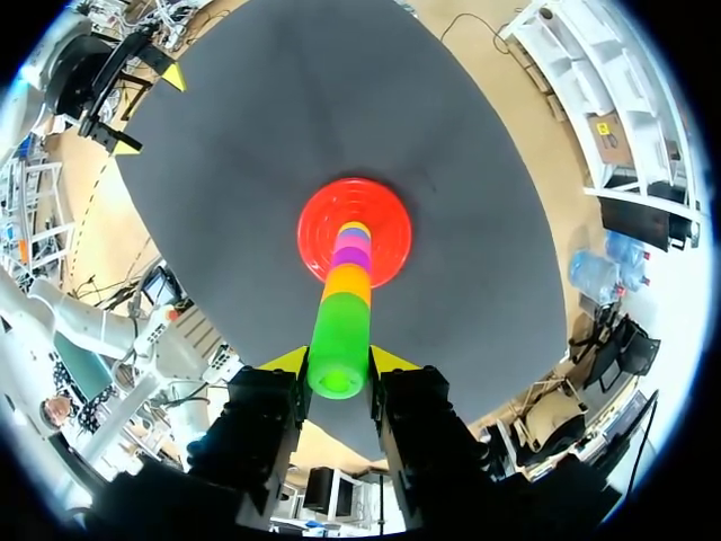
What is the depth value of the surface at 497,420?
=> Close to 132.3 cm.
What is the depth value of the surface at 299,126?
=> Close to 31.9 cm.
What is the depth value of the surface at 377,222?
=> Close to 33.5 cm.
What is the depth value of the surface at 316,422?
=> Close to 49.8 cm.
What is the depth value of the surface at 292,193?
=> Close to 35.1 cm.
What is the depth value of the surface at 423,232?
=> Close to 35.8 cm.
